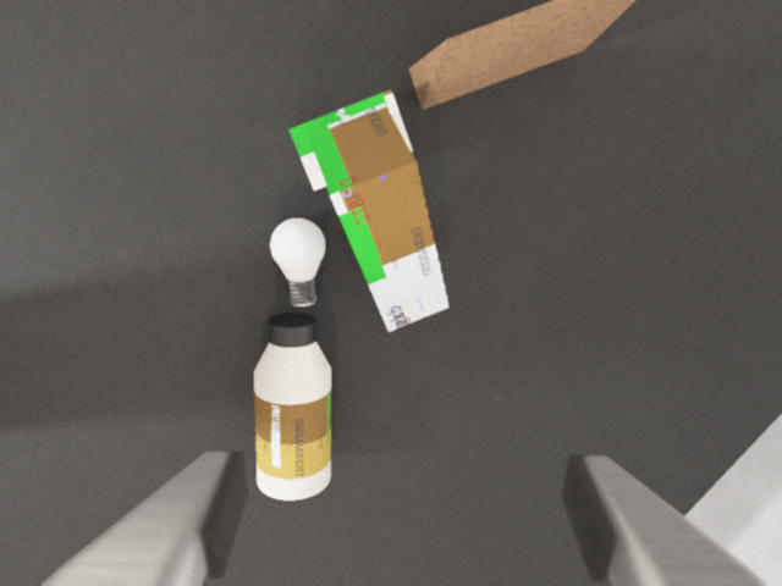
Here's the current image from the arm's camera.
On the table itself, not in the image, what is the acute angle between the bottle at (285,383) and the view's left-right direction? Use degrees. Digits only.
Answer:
88
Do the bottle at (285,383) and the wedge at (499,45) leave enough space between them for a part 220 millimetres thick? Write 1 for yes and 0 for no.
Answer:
0
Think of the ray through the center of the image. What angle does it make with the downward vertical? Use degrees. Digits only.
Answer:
17
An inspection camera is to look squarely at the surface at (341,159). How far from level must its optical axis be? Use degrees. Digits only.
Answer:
38
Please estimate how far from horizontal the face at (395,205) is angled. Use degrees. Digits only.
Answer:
38
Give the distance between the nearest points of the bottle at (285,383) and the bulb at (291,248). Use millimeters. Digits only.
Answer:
8
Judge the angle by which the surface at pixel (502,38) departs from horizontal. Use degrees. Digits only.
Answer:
77
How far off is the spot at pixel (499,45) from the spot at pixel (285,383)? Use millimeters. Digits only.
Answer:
220
